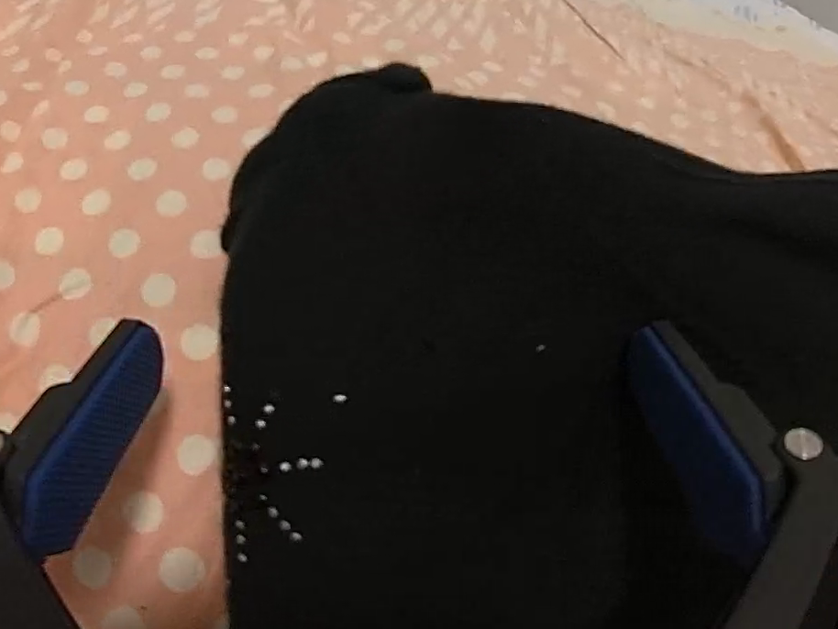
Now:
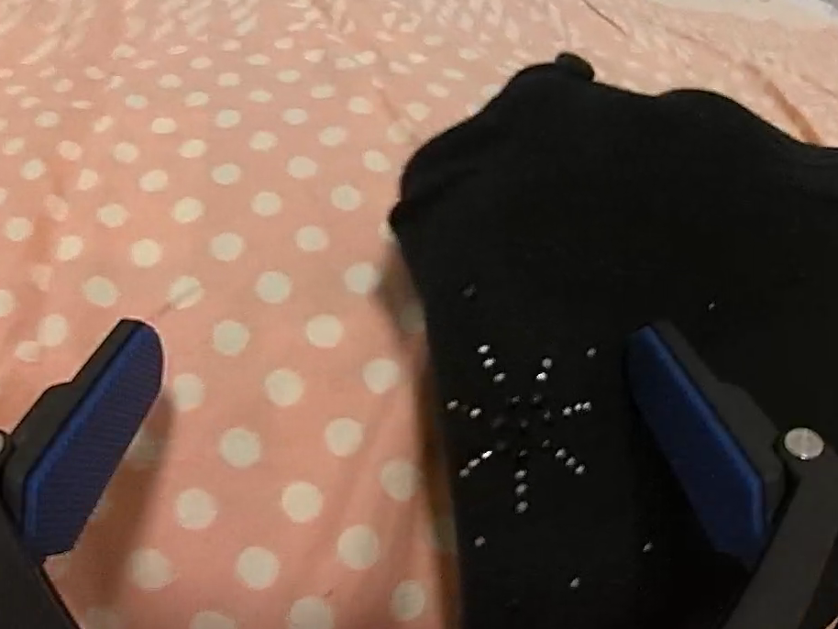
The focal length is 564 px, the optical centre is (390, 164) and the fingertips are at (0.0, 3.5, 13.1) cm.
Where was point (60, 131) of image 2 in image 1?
[5, 111]
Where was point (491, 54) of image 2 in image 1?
[456, 63]
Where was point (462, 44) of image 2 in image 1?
[425, 51]
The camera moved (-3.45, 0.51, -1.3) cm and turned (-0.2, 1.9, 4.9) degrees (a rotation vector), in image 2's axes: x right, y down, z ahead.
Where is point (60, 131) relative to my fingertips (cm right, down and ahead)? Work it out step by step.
In image 1: (5, 111)
Lens distortion: too large to triangulate
Depth by eye ≈ 20.5 cm
Right of the camera ≈ -13.8 cm
Down from the camera ≈ -1.4 cm
From the fingertips = (right, down, depth) - fingertips = (-13.8, -1.4, 20.5) - (0.0, 3.5, 13.1) = (-13.8, -4.9, 7.4) cm
Between the fingers? no
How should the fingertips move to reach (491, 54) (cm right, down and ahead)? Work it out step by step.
In image 1: (456, 63)
Lens distortion: small
Without the rotation = (456, 63) rotated by (0.2, -1.9, -4.9) degrees = (428, 57)
Parallax in x = 428 - 491 = -63 px
Pixels from centre = 428 - 390 = 38 px
Depth = (focal length * move right - pixels from centre * move ahead) / parallax = (564 * (-3.45) - 38 * (-1.3)) / (-63) = (-1945.8 - (-49.4)) / (-63) = -1896.4 / (-63) = 30.1 cm
Right of the camera = (x - centre x) * depth / focal length = (491 - 390) * 30.1 / 564 = 5.4 cm
Down from the camera = (y - centre y) * depth / focal length = (54 - 164) * 30.1 / 564 = -5.9 cm
From the fingertips = (right, down, depth) - fingertips = (5.4, -5.9, 30.1) - (0.0, 3.5, 13.1) = (5.4, -9.4, 17.0) cm
Between the fingers? no
